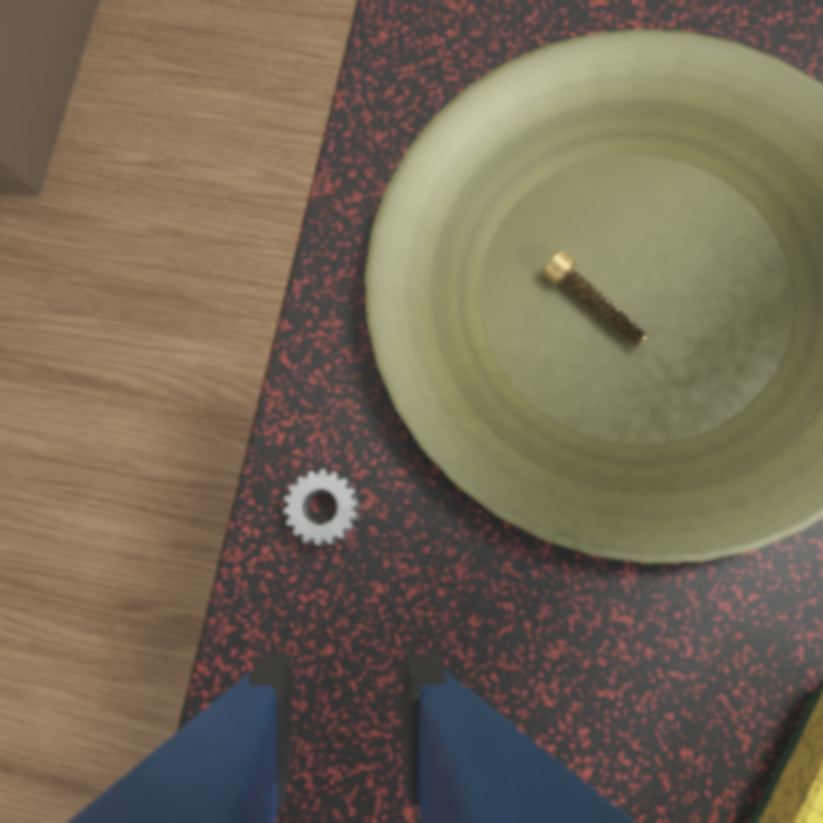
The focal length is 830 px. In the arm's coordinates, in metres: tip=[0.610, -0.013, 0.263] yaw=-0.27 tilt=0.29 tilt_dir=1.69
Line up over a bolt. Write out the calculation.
Bolt: at (592, 296)
Spot straight below the gripper: (402, 631)
Error right in the image ≈ 0.079 m
Error up in the image ≈ 0.131 m
Image right, in the arm's axes = (cos(yaw), sin(yaw)) = (cos(-0.27), sin(-0.27)) = (0.964, -0.267)
Image up, in the arm's axes = (-sin(yaw), cos(yaw)) = (0.267, 0.964)
Move = error right × image right + error up × image up = 0.079 × (0.964, -0.267) + 0.131 × (0.267, 0.964) = (0.111, 0.105) m
Target = tip + move = (0.610, -0.013) + (0.111, 0.105) = (0.721, 0.092) m
Length of the move = √(0.111² + 0.105²) = 0.153 m
Lined up before moving (within 0.02 m)? 0.153 ≥ 0.02, so no
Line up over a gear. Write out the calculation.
Gear: at (305, 498)
Spot straight below the gripper: (402, 631)
Error right in the image ≈ -0.036 m
Error up in the image ≈ 0.051 m
Image right, in the arm's axes = (cos(yaw), sin(yaw)) = (cos(-0.27), sin(-0.27)) = (0.964, -0.267)
Image up, in the arm's axes = (-sin(yaw), cos(yaw)) = (0.267, 0.964)
Move = error right × image right + error up × image up = -0.036 × (0.964, -0.267) + 0.051 × (0.267, 0.964) = (-0.021, 0.059) m
Target = tip + move = (0.610, -0.013) + (-0.021, 0.059) = (0.589, 0.046) m
Length of the move = √((-0.021)² + 0.059²) = 0.063 m
Lined up before moving (within 0.02 m)? 0.063 ≥ 0.02, so no
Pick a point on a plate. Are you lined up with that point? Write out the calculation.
Plate: at (689, 249)
Spot straight below the gripper: (402, 631)
Error right in the image ≈ 0.121 m
Error up in the image ≈ 0.153 m
Image right, in the arm's axes = (cos(yaw), sin(yaw)) = (cos(-0.27), sin(-0.27)) = (0.964, -0.267)
Image up, in the arm's axes = (-sin(yaw), cos(yaw)) = (0.267, 0.964)
Move = error right × image right + error up × image up = 0.121 × (0.964, -0.267) + 0.153 × (0.267, 0.964) = (0.157, 0.115) m
Target = tip + move = (0.610, -0.013) + (0.157, 0.115) = (0.767, 0.102) m
Length of the move = √(0.157² + 0.115²) = 0.195 m
Lined up (within 0.02 m)? 0.195 ≥ 0.02, so no
